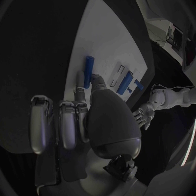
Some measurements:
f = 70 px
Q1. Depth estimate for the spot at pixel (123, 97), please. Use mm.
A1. 318 mm.

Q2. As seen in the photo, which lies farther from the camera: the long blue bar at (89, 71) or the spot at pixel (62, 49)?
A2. The long blue bar at (89, 71).

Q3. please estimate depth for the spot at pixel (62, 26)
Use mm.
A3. 60 mm.

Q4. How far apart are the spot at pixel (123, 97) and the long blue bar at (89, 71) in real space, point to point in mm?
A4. 254 mm.

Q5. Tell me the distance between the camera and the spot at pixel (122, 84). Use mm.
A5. 190 mm.

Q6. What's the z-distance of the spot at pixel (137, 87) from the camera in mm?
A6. 383 mm.

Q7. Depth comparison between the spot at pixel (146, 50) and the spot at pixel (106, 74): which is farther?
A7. The spot at pixel (146, 50).

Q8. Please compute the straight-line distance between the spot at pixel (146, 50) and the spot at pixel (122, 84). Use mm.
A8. 171 mm.

